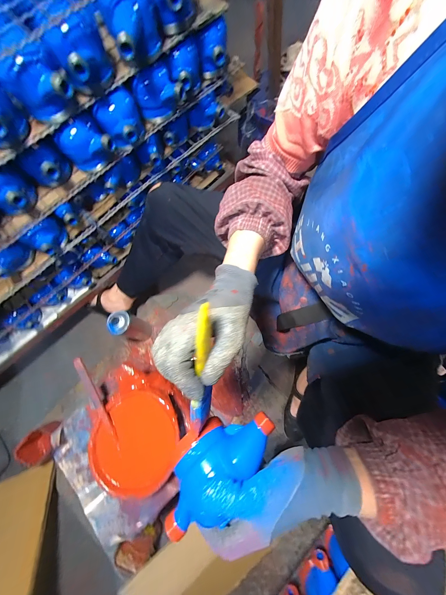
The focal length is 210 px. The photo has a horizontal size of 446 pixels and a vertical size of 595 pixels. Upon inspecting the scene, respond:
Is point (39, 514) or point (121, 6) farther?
point (39, 514)

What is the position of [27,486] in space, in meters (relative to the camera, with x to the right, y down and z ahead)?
(-0.547, 0.528, 0.589)

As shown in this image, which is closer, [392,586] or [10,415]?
[392,586]

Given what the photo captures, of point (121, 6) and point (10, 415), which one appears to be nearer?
point (121, 6)

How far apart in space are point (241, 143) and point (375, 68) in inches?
29.51

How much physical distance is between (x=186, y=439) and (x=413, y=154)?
0.32 meters

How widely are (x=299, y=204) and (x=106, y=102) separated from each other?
0.39 m

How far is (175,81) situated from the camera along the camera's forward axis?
0.42m

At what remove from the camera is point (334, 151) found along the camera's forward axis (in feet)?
0.69

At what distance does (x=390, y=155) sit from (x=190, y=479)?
343mm

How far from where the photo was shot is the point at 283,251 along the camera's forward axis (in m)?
0.32

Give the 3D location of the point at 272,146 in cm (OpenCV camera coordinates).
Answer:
(6.5, -19.6, 27.4)

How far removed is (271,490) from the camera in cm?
19.7

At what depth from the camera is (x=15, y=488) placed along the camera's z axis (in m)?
0.59

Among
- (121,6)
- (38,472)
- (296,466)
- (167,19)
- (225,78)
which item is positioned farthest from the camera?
(38,472)

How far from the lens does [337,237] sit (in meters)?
0.20

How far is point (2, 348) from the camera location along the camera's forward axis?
2.019ft

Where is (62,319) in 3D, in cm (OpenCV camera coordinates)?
(-50.6, 6.9, 66.5)

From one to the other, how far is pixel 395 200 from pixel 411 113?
52 millimetres

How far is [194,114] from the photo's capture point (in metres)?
0.51

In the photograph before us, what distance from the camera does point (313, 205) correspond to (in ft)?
0.79

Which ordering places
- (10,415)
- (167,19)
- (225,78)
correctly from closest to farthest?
(167,19) < (225,78) < (10,415)

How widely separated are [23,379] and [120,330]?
0.48 meters
